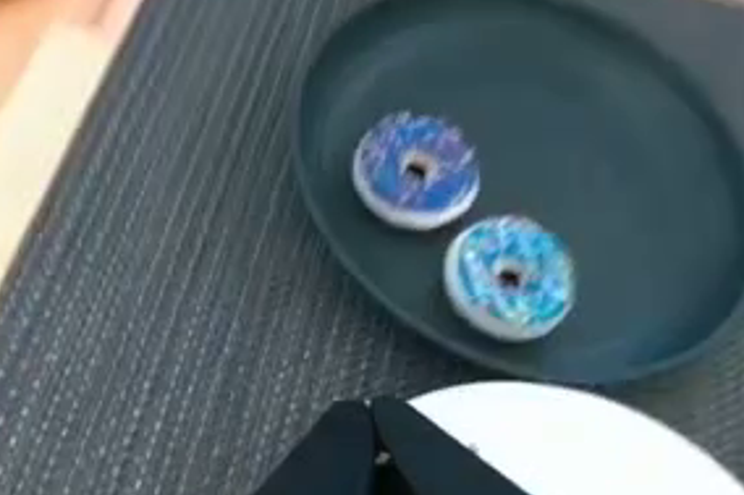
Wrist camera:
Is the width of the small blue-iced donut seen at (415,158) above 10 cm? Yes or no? no
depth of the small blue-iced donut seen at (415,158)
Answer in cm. 33.6 cm
